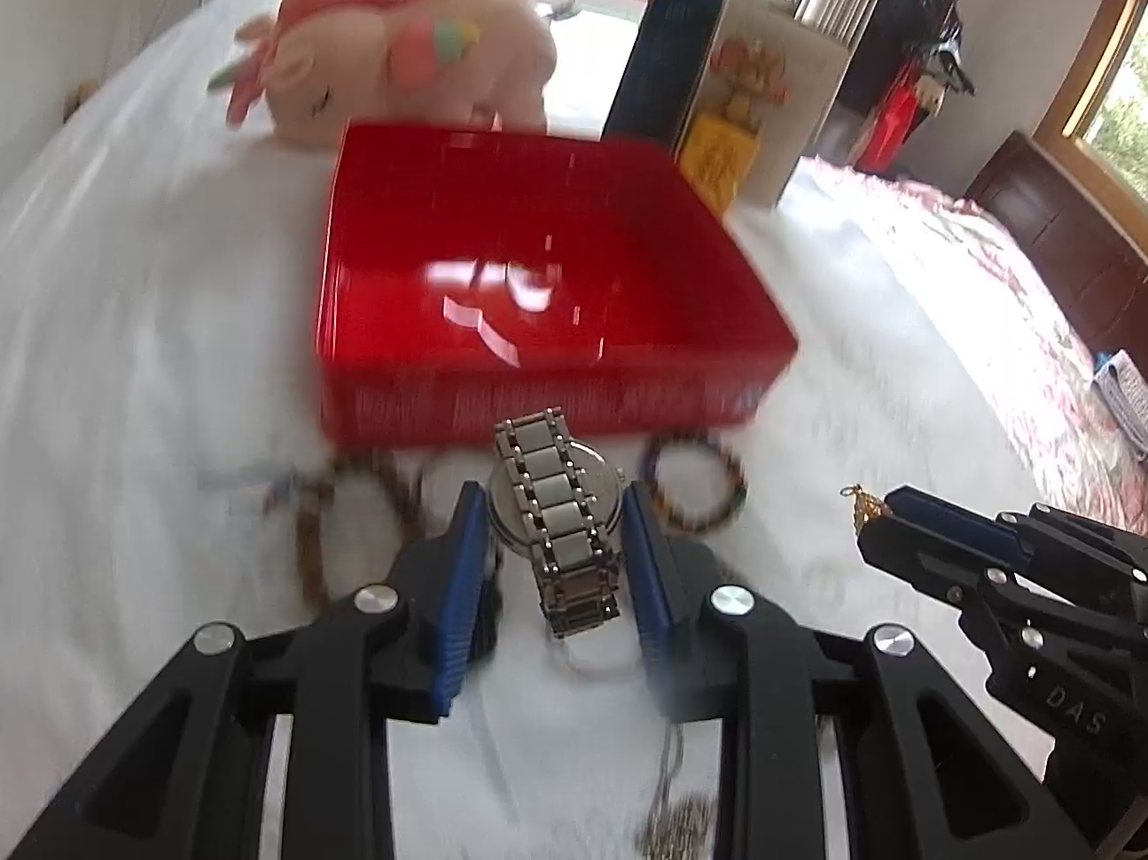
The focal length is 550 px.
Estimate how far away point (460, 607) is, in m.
0.083
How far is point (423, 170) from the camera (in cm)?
37.7
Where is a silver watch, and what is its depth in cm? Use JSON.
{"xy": [558, 522], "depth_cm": 10.9}
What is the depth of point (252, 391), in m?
0.254
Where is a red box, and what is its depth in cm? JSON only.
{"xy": [543, 283], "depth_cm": 36.4}
